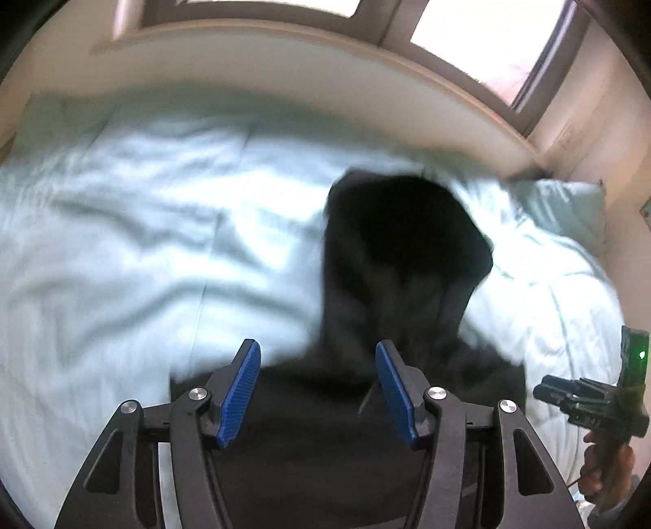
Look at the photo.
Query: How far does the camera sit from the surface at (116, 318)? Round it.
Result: Close to 19 centimetres.
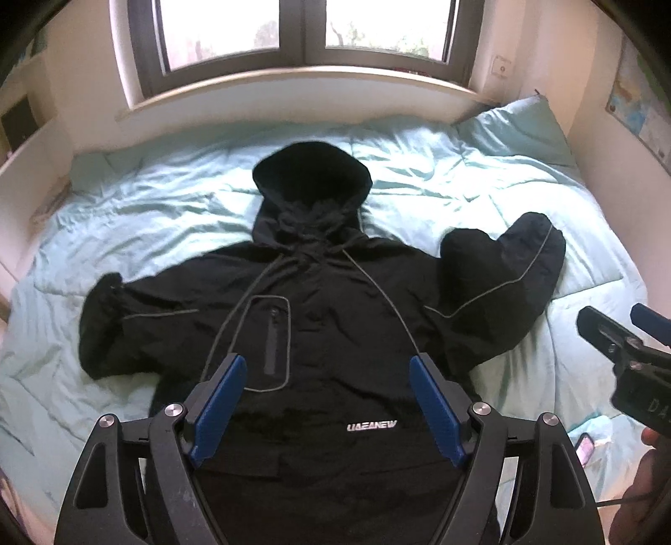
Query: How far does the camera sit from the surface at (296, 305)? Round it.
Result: Close to 44 centimetres.
